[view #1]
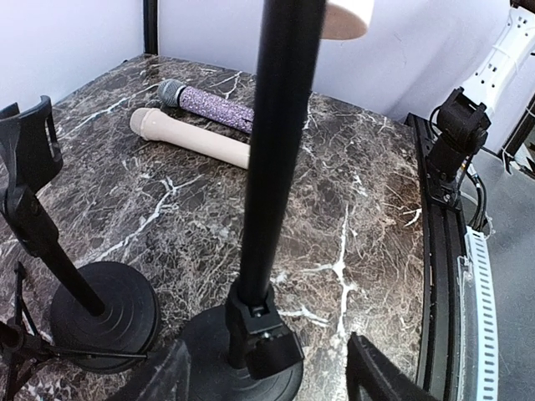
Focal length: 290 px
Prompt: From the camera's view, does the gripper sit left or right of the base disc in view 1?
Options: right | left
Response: right

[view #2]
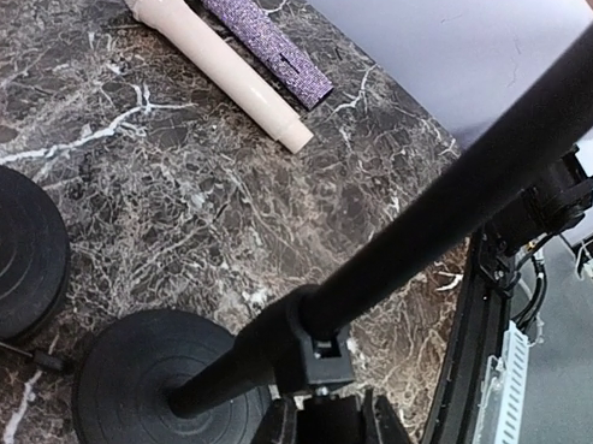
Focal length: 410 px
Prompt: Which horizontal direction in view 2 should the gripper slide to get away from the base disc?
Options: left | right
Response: right

